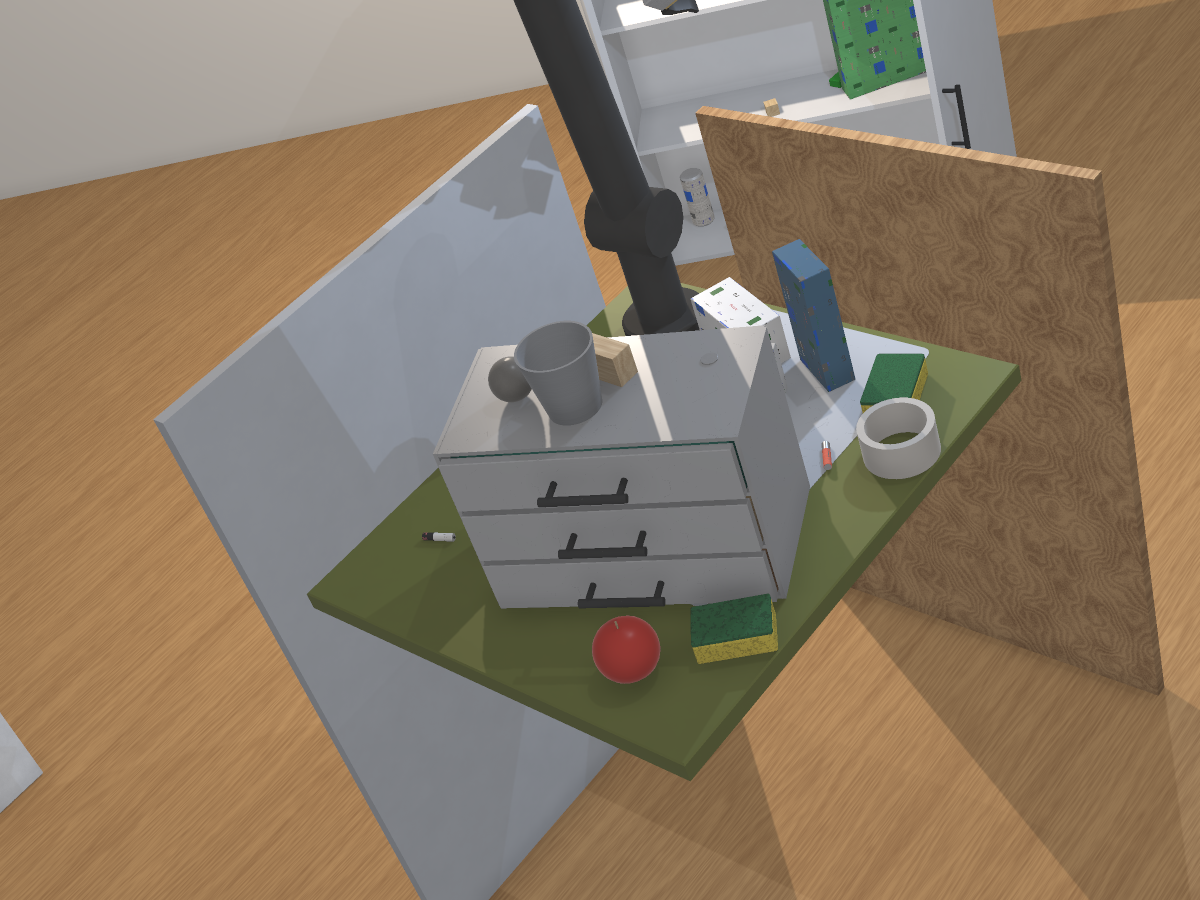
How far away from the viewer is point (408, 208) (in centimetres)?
248.3

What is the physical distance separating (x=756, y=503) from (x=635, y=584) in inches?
7.90

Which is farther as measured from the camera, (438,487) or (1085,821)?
(1085,821)

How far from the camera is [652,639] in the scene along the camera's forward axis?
2037 millimetres

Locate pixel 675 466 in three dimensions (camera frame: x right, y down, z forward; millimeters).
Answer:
(82, 18, 1981)

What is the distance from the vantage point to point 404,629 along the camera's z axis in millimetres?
2240

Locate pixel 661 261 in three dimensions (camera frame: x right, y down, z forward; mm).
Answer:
(82, -252, 2453)

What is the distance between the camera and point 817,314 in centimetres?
228.5

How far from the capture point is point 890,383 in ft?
7.50

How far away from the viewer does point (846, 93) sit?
395.4 cm

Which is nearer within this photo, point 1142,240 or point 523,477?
point 523,477

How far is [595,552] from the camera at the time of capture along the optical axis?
205.4 cm

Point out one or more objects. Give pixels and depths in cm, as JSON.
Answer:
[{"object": "ball", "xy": [508, 381], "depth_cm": 206.9}]

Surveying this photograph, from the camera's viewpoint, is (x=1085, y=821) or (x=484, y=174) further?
(x=1085, y=821)

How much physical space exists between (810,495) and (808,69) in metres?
2.06

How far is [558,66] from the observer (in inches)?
88.04

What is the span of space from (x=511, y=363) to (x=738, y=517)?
0.31 m

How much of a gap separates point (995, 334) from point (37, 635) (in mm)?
2191
